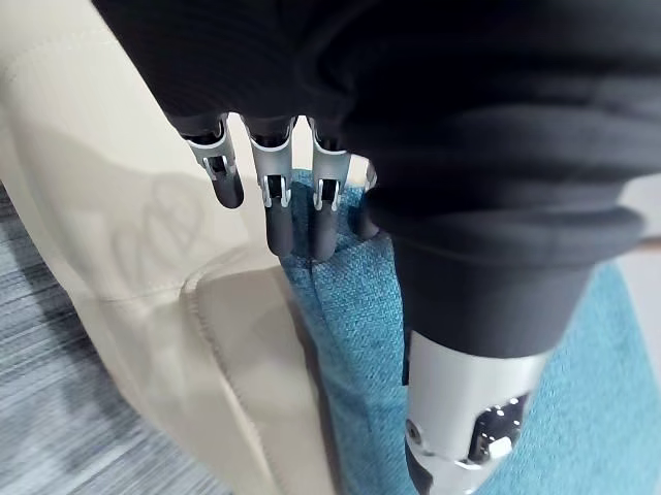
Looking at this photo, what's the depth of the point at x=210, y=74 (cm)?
Approx. 7.1 centimeters.
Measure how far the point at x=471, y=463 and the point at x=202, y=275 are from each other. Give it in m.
Approx. 0.203 meters.
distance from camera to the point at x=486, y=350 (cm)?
Approx. 7.9 centimeters.
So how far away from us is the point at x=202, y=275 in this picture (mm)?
Approx. 233 millimeters.
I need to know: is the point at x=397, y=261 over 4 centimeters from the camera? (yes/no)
Yes.
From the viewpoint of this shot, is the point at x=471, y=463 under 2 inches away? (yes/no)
No.
